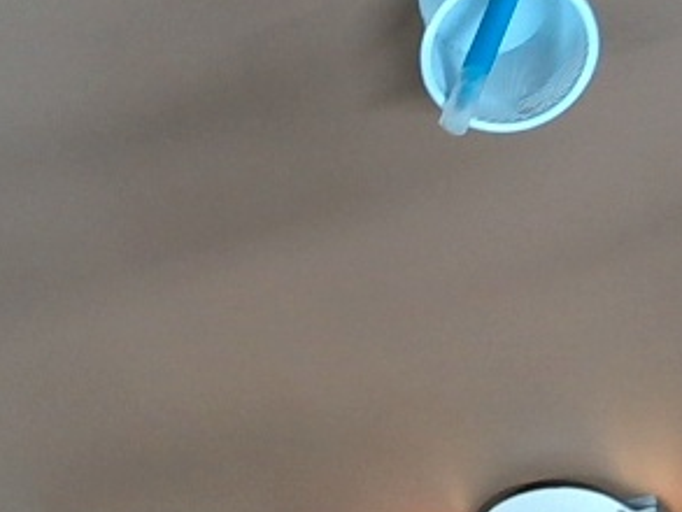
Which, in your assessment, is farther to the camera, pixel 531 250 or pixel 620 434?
pixel 620 434

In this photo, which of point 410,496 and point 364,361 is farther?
point 410,496

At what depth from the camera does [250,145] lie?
23.85 inches

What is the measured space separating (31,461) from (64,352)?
0.446 feet

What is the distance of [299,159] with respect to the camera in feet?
2.001

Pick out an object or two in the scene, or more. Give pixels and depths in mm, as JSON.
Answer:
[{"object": "blue marker", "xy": [492, 40], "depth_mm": 491}]

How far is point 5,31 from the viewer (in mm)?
567

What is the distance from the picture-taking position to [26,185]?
24.82 inches

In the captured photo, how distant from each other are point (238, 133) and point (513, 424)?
12.94 inches

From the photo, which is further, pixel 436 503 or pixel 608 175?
pixel 436 503

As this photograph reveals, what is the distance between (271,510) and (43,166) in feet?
1.218

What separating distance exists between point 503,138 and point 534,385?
0.216m

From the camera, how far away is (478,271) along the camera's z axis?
2.151 ft

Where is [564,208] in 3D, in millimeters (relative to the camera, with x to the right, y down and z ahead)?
(152, -33, 623)

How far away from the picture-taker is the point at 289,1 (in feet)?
1.803

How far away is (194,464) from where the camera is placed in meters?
0.778

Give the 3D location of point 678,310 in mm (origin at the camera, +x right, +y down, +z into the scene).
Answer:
(244, 39, 667)

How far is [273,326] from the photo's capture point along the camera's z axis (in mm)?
691
